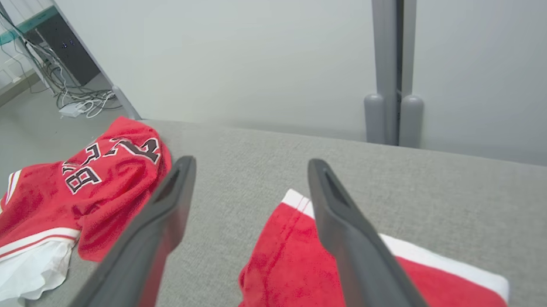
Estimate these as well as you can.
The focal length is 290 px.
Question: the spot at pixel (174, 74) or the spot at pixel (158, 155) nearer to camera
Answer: The spot at pixel (158, 155).

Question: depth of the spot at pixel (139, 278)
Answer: About 63 millimetres.

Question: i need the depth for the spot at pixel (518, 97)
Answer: About 480 millimetres.

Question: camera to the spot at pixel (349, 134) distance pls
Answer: About 710 millimetres.

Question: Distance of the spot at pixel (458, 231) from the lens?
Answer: About 238 millimetres.

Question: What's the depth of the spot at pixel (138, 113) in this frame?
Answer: About 1153 millimetres.

